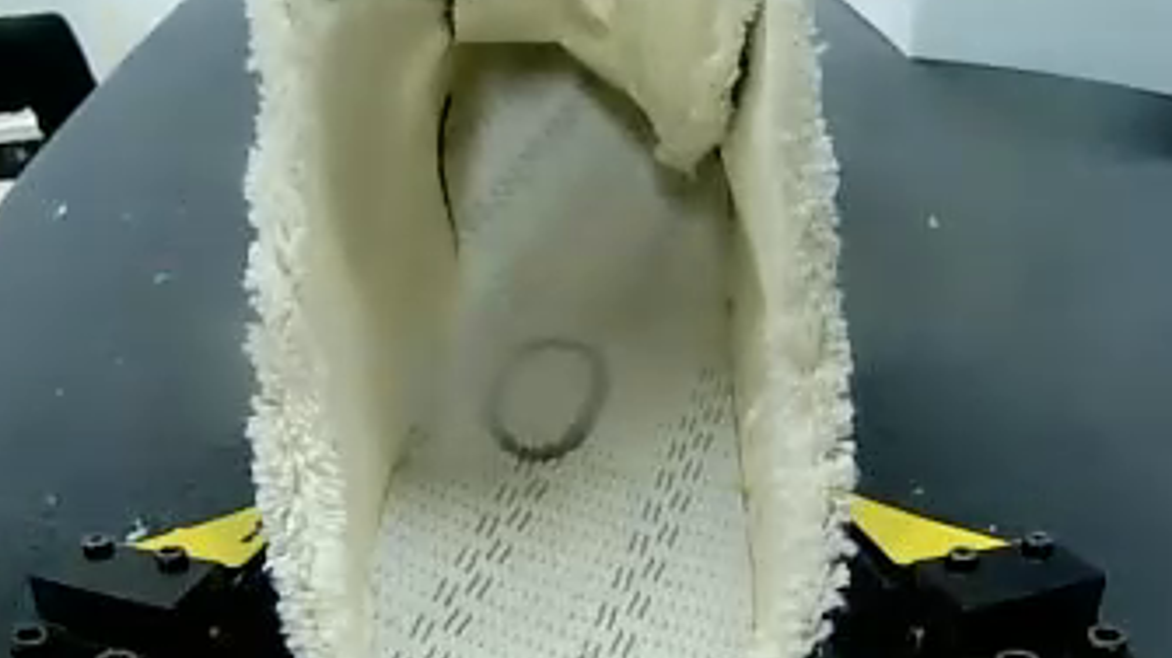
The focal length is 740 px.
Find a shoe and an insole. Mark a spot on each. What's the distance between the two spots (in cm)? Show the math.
Shoe: at (551, 351), depth ≈ 14.3 cm
Insole: at (558, 603), depth ≈ 10.3 cm
Difference across the image ≈ 3.4 cm
Depth difference = 14.3 - 10.3 = 4.0 cm
Distance = √(difference across the image² + depth difference²) = √(3.4² + 4.0²) = 5.2 cm
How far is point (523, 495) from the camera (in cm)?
12.0
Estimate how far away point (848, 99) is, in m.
0.284
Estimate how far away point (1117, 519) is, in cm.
12.5
